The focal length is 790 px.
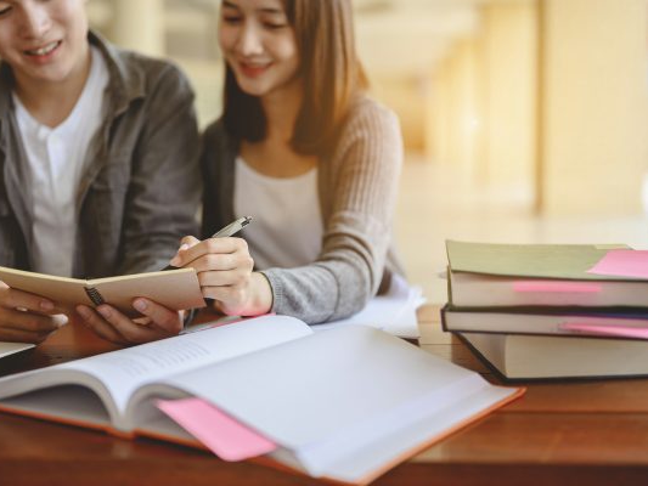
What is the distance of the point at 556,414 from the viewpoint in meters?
0.72

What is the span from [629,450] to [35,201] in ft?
3.89

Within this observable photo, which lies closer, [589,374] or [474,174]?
[589,374]

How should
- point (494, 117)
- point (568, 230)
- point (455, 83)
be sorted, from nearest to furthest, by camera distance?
point (568, 230)
point (494, 117)
point (455, 83)

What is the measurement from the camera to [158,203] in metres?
1.46

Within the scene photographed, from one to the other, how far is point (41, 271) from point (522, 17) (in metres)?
10.1

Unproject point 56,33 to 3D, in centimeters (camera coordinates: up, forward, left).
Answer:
(36, 135, 46)

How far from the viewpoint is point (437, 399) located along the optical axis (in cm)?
72

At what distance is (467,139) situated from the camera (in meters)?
14.5

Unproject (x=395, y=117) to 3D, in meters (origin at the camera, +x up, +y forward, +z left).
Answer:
(0.24, 1.51, -0.14)

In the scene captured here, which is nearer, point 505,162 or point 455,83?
point 505,162

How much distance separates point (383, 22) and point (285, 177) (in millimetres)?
10861

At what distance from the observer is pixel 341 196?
55.3 inches

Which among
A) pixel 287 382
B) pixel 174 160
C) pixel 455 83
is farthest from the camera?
pixel 455 83

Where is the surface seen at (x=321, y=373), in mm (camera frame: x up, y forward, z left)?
(-118, 711, 2)

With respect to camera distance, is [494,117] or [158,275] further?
[494,117]

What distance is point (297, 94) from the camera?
1633 millimetres

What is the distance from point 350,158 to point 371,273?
29cm

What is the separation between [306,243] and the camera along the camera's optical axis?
1642 millimetres

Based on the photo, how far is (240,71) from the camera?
151cm

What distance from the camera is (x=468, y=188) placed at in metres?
10.5

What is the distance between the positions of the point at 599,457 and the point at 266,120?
1162 mm

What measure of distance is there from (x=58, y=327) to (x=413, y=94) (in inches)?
1004
